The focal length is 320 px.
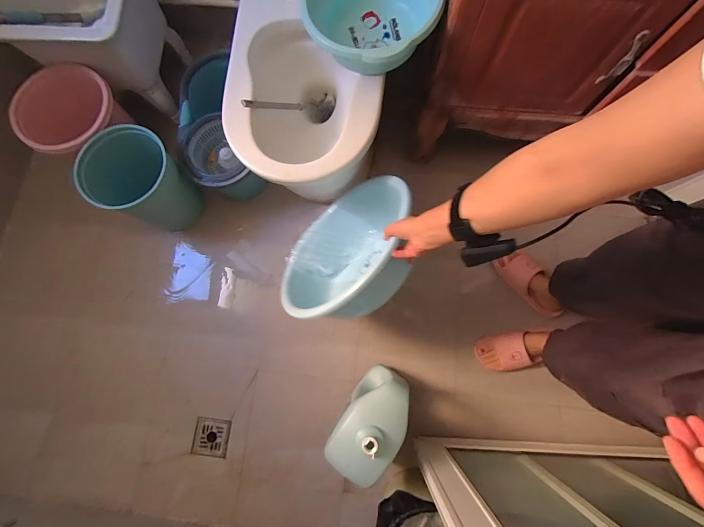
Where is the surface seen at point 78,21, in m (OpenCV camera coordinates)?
(-0.804, -0.711, 0.944)

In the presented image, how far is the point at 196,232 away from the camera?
1.10 metres

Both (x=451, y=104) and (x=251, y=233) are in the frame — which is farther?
(x=251, y=233)

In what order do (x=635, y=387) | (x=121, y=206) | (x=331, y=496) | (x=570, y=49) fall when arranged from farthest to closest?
1. (x=331, y=496)
2. (x=121, y=206)
3. (x=570, y=49)
4. (x=635, y=387)

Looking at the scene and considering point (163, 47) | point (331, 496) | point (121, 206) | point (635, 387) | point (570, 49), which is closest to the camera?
point (635, 387)

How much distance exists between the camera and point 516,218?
362 millimetres

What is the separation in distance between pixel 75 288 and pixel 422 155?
1.24 m

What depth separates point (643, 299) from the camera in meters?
0.61

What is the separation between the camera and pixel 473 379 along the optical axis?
993mm

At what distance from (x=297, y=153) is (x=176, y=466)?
3.232 ft

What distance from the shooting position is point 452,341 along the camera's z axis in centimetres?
104.8

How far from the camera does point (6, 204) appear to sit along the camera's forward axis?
105.1cm

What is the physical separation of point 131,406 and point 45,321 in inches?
16.47

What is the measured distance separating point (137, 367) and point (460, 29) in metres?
1.21

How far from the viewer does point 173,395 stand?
3.204 feet

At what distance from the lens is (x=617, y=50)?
0.64 metres

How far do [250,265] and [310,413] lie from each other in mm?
516

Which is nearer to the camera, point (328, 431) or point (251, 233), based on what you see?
point (328, 431)

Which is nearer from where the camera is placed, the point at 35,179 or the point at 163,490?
the point at 163,490

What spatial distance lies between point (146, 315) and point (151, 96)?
741 millimetres

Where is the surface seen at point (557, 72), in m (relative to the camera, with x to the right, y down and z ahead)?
(0.454, -0.422, 0.708)

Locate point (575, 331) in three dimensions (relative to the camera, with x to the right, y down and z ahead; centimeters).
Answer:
(53.9, 16.4, 77.4)

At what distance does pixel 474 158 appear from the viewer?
39.45 inches
